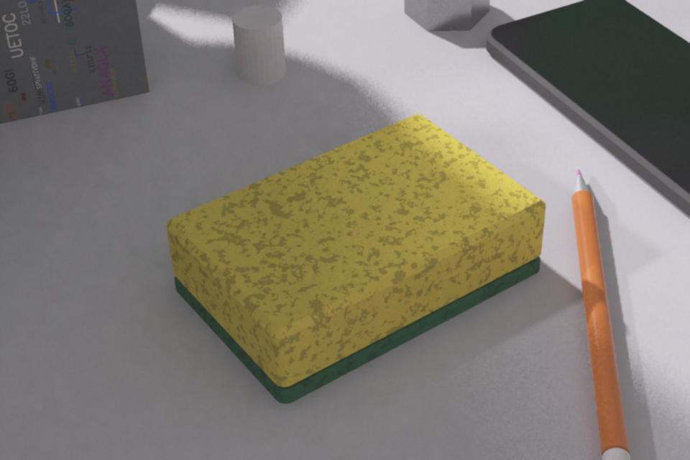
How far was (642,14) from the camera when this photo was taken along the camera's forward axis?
50.6 centimetres

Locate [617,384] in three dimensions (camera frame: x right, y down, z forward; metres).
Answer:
(0.078, 0.044, 0.345)

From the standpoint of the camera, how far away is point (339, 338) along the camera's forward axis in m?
0.347

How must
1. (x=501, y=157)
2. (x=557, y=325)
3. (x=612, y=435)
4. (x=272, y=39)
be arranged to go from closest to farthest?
(x=612, y=435) < (x=557, y=325) < (x=501, y=157) < (x=272, y=39)

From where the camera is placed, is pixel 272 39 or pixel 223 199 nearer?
pixel 223 199

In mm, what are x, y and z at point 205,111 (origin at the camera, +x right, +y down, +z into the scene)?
(-54, -46, 472)

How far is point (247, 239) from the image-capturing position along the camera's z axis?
364 millimetres

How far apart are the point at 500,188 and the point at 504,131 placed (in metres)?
0.080

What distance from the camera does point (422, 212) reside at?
1.220 feet

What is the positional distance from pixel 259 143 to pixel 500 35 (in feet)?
0.376

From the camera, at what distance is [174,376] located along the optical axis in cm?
36.0

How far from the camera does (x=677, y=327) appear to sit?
0.371 metres

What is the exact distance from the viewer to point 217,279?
0.353m

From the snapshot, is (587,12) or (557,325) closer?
(557,325)

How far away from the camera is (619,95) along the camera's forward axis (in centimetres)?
45.8

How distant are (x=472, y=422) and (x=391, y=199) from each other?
0.248 feet

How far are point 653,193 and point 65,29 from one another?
0.224m
